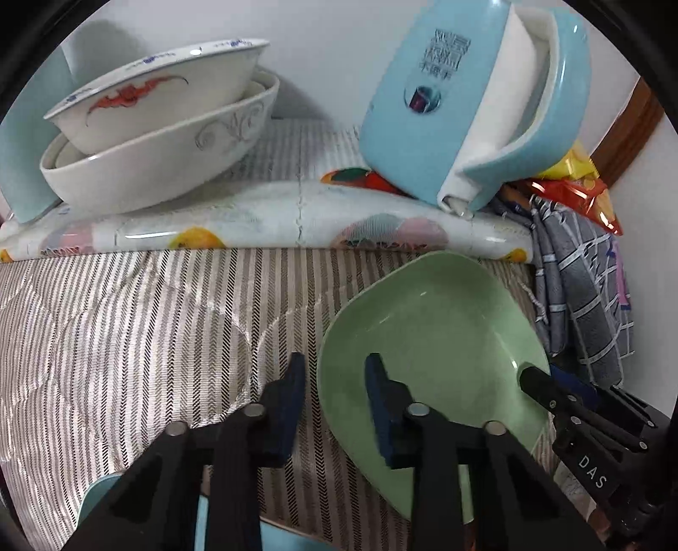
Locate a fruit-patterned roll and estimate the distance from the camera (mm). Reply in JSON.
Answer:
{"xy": [262, 220], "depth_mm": 141}

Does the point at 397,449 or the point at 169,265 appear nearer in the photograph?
the point at 397,449

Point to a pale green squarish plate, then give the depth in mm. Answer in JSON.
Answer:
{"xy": [437, 339], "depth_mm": 149}

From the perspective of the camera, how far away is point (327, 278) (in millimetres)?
159

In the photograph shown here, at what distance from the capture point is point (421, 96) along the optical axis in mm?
134

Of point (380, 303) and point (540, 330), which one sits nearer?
point (380, 303)

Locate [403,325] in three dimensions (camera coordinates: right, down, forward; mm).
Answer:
(40, 18, 147)

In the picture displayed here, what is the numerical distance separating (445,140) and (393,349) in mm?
145

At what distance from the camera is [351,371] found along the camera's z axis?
5.05 inches

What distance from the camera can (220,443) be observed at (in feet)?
0.197

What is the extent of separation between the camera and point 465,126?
0.429 feet

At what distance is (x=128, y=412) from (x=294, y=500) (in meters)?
0.101

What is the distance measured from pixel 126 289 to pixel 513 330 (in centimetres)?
25.7

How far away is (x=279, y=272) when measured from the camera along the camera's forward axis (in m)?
0.154

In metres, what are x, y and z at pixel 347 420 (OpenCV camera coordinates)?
(0.006, 0.062, 0.117)

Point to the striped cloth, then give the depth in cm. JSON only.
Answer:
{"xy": [148, 339], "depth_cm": 11.9}

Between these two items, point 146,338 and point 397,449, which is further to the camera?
point 146,338

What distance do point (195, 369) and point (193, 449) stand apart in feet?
0.220

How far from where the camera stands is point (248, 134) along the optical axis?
5.10 inches

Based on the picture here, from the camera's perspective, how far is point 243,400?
11.9 centimetres
